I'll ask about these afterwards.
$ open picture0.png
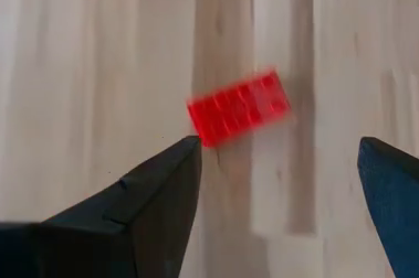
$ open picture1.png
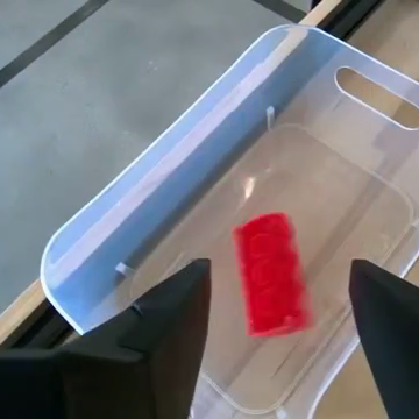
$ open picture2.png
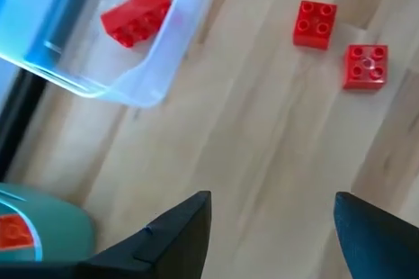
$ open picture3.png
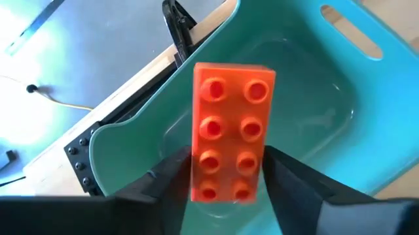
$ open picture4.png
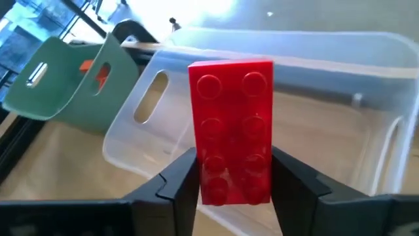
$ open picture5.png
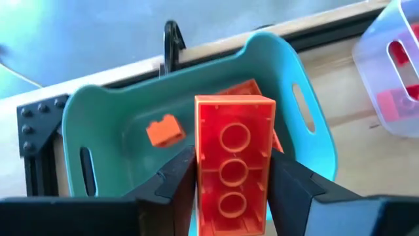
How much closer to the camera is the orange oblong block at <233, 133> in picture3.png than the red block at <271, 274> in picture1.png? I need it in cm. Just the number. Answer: 12.4
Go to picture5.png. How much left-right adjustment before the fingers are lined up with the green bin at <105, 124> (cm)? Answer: 12.7 to the left
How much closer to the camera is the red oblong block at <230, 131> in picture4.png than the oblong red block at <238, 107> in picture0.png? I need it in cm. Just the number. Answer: 15.5
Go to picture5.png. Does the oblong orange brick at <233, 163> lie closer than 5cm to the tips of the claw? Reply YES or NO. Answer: YES.
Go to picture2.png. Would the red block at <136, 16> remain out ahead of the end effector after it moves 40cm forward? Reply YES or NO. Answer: NO.
